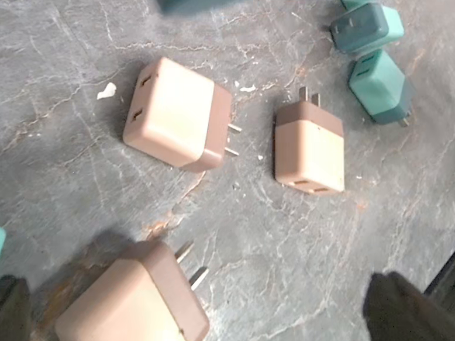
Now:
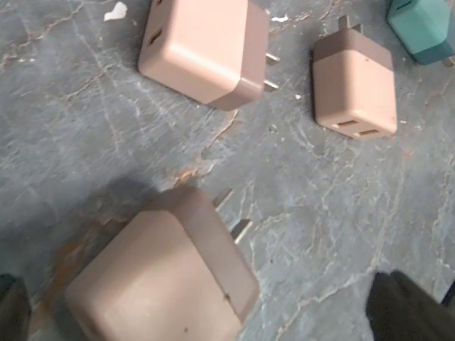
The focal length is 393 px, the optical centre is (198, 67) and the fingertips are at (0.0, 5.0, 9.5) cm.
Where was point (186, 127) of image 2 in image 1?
[160, 187]
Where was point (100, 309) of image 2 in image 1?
[81, 337]
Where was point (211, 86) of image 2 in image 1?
[180, 156]
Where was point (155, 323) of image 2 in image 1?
out of view
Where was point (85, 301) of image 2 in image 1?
[70, 330]
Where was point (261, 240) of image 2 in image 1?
[219, 283]
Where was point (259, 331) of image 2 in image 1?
out of view
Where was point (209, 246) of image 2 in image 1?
[168, 289]
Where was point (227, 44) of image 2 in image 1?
[194, 122]
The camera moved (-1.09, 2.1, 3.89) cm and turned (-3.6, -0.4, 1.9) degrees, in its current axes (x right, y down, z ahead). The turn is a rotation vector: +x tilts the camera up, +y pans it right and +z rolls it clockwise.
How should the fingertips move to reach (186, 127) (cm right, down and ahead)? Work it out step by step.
In image 1: (160, 187)
Lens distortion: small, but non-square pixels can throw off triangulation
Depth by eye ≈ 16.0 cm
Right of the camera = (x - centre x) × depth / focal length = (186 - 198) × 16.0 / 393 = -0.5 cm
Down from the camera = (y - centre y) × depth / focal length = (127 - 67) × 16.0 / 393 = 2.4 cm
From the fingertips = (right, down, depth) - fingertips = (-0.5, 2.4, 16.0) - (0.0, 5.0, 9.5) = (-0.5, -2.6, 6.5) cm
Between the fingers? no
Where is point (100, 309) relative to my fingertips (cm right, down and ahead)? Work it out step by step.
In image 1: (81, 337)
Lens distortion: small
With the camera's turn undone = (81, 337) rotated by (3.6, 0.4, -1.9) degrees = (97, 305)
Shift in y = 305 - 309 = -4 px, too small to triangulate
Depth by eye ≈ 10.0 cm
Right of the camera ≈ -2.5 cm
Down from the camera ≈ 5.7 cm
From the fingertips = (right, down, depth) - fingertips = (-2.5, 5.7, 10.0) - (0.0, 5.0, 9.5) = (-2.5, 0.7, 0.5) cm
Between the fingers? maybe
